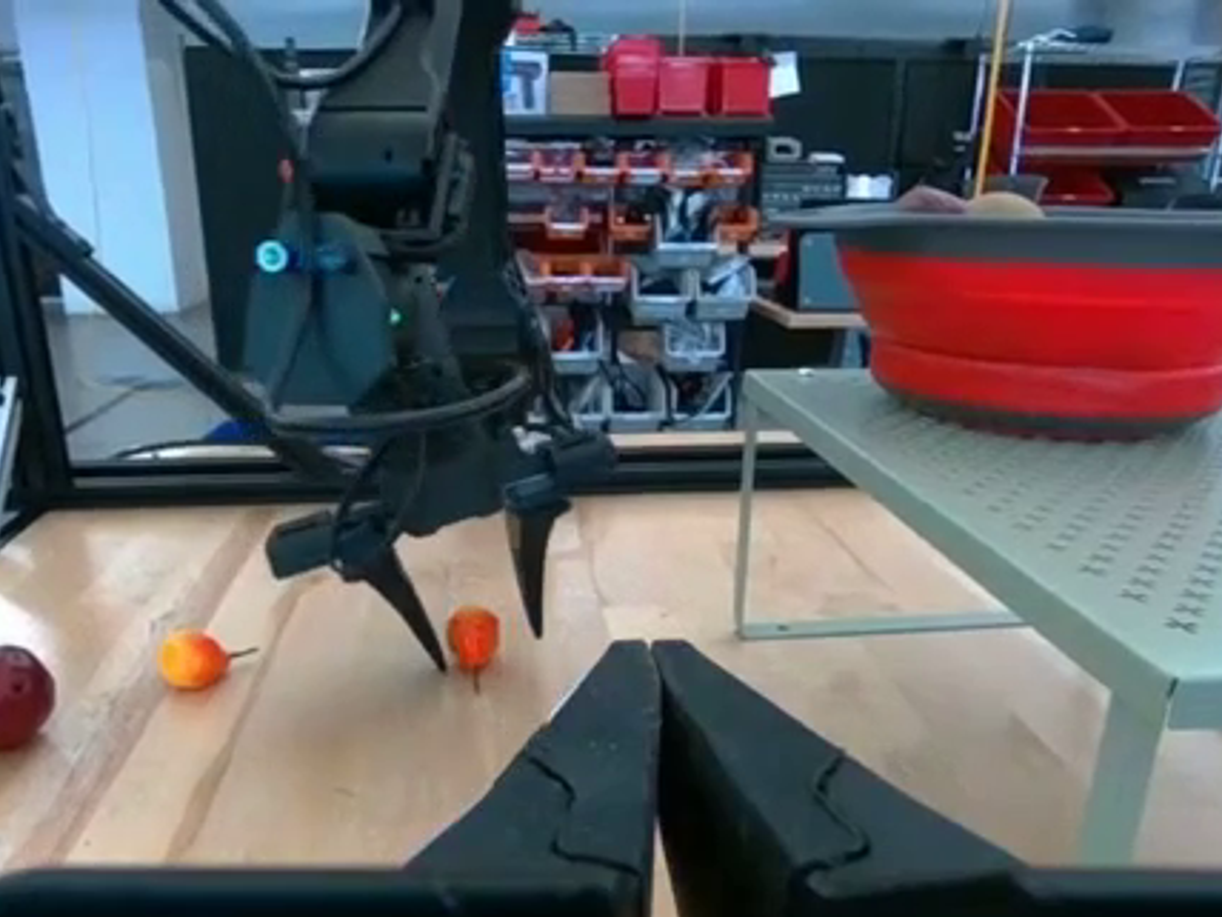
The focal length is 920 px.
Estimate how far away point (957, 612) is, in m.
0.56
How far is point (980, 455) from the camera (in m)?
0.34
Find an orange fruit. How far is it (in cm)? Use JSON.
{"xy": [192, 658], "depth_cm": 46.9}
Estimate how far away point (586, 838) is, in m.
0.06
